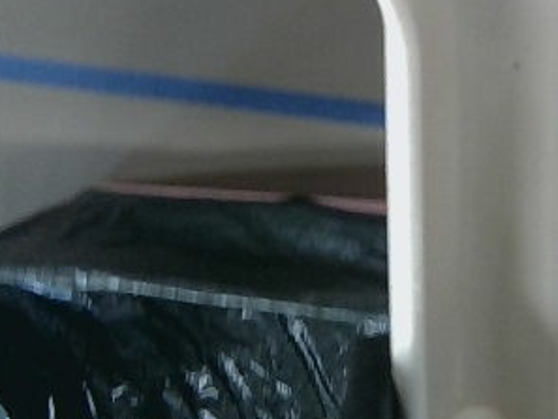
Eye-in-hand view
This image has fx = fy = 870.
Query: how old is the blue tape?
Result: i can't tell its age from a photo.
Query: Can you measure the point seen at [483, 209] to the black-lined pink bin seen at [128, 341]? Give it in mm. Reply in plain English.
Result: The distance is about 190 millimeters.
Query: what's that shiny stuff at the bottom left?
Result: it looks like a black plastic bag, probably lining a bin.
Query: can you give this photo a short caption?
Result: black plastic liner below a blue stripe
